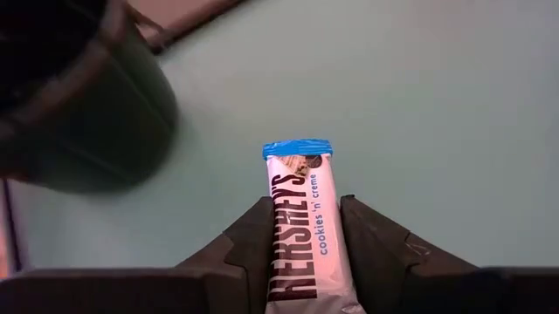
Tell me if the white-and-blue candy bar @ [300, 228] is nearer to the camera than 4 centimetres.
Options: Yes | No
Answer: No
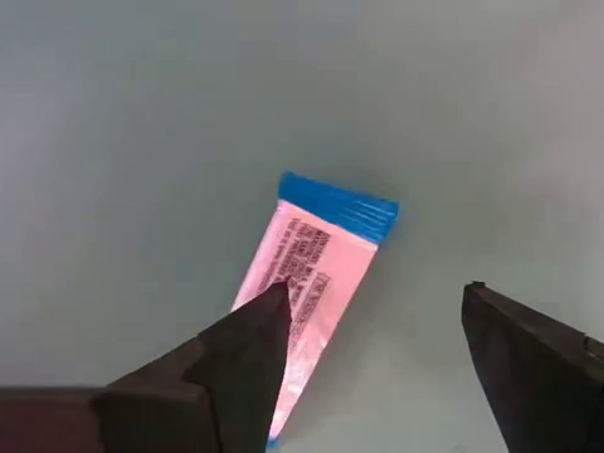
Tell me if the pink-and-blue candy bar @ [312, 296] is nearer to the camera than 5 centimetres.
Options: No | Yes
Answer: No
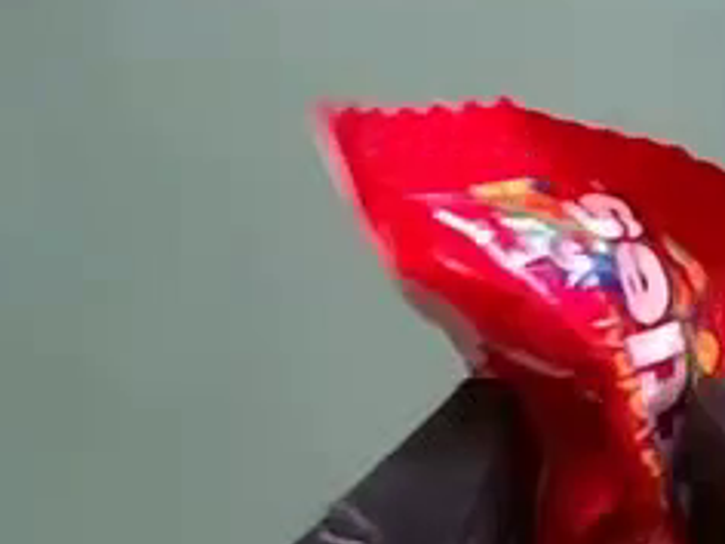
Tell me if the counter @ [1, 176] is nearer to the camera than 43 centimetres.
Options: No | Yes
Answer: Yes
